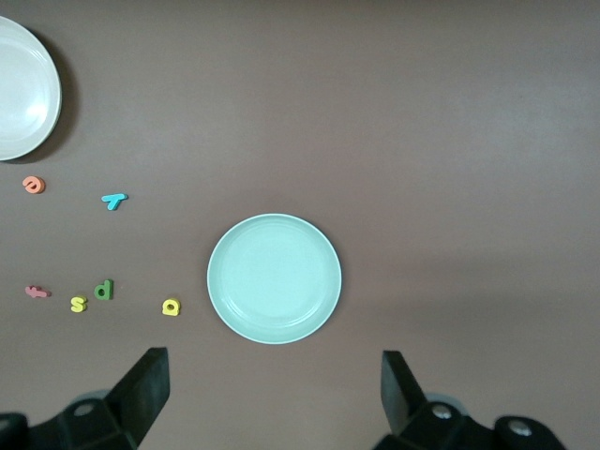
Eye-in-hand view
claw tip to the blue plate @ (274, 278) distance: 39.6 cm
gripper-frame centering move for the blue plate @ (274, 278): 2.9 cm to the left and 6.6 cm down
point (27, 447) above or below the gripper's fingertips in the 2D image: below
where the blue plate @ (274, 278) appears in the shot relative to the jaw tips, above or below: above
